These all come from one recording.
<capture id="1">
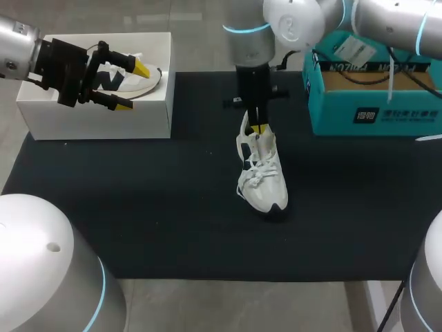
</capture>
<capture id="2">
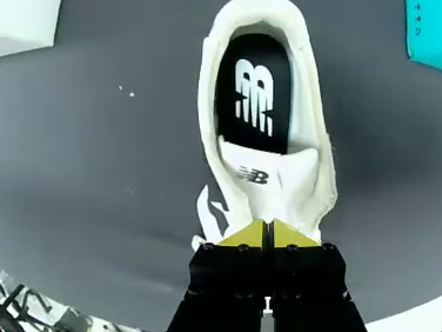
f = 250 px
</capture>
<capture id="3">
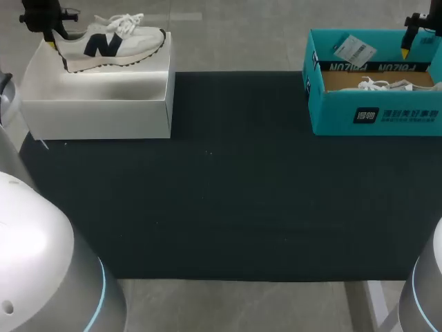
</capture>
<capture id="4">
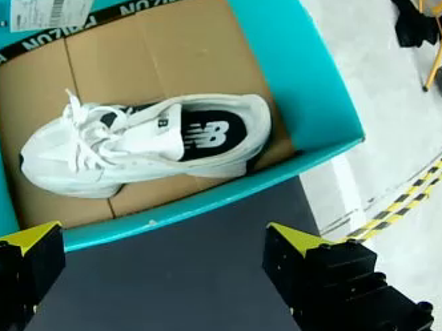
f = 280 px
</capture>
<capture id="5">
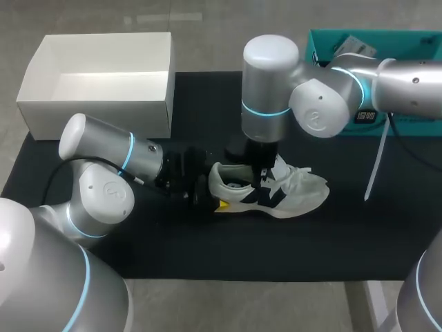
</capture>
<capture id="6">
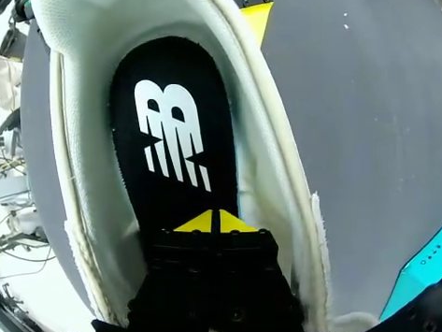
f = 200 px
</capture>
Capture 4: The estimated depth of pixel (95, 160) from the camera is 25.5 cm.
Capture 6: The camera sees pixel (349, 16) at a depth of 11.2 cm.
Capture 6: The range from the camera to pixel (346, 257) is 14.4 cm.
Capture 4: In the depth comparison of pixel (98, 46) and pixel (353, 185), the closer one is pixel (98, 46).
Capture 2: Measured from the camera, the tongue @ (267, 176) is 13.8 cm away.
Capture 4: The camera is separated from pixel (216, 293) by 35.4 cm.
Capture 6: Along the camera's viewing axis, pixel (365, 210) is 13.7 cm out.
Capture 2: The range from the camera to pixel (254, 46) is 17.2 cm.
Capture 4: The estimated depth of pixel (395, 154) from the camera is 132.1 cm.
